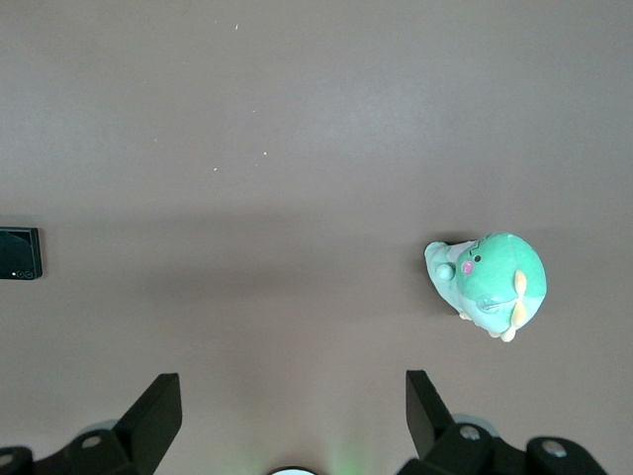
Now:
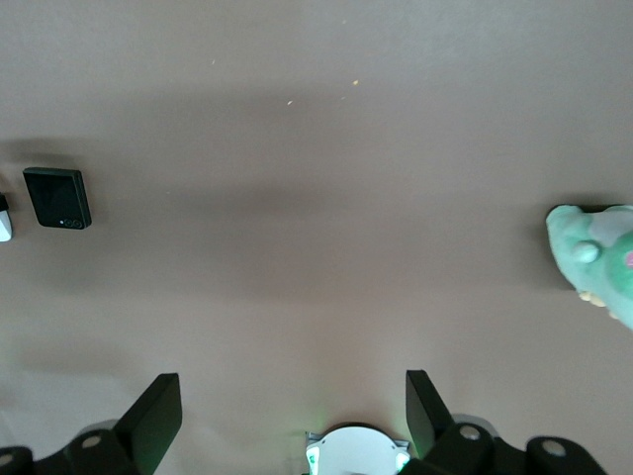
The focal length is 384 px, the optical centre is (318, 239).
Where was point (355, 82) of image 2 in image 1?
[265, 152]
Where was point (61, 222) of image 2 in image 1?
[13, 273]
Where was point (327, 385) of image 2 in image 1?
[260, 426]
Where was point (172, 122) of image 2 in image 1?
[120, 186]
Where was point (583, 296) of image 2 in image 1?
[461, 316]
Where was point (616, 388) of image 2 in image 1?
[513, 405]
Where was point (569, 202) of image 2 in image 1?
[438, 239]
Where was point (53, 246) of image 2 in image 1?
[2, 300]
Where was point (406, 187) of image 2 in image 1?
[312, 233]
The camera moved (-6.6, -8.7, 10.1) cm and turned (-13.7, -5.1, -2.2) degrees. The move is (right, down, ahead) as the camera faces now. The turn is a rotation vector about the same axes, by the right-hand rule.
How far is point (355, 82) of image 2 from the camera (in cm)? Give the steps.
In image 1: (265, 152)
Lens distortion: small
Corrected for the turn = (265, 152) rotated by (13.7, 5.1, 2.2) degrees = (302, 47)
Disparity in x = 302 − 355 = -53 px
Pixels from centre = 302 − 318 = -16 px
Depth = (focal length × move right − pixels from centre × move ahead) ÷ disparity = (384 × (-6.6) − (-16) × 10.1) ÷ (-53) = (-2534.4 − (-161.6)) ÷ (-53) = -2372.8 ÷ (-53) = 44.8 cm
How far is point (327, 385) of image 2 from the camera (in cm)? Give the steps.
In image 1: (260, 426)
Lens distortion: small
Corrected for the turn = (260, 426) rotated by (13.7, 5.1, 2.2) degrees = (293, 320)
Disparity in y = 320 − 385 = -65 px
Pixels from centre = 320 − 239 = 81 px
Depth = (focal length × move down − pixels from centre × move ahead) ÷ disparity = (384 × (-8.7) − 81 × 10.1) ÷ (-65) = (-3340.8 − 818.1) ÷ (-65) = -4158.9 ÷ (-65) = 64.0 cm
